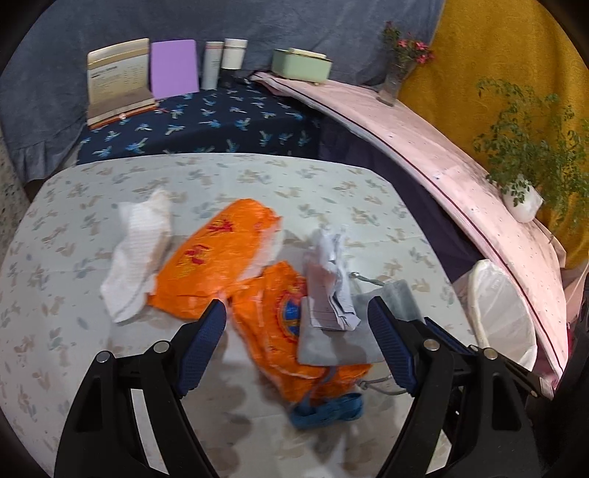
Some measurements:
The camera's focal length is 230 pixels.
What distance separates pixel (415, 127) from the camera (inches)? about 28.1 inches
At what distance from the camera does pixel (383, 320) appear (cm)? about 9.0 centimetres
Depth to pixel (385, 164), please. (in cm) about 60.1 centimetres
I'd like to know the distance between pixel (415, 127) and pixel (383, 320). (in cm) about 89.1 centimetres
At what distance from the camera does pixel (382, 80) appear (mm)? about 953 millimetres
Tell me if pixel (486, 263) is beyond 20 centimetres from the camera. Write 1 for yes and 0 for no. 1
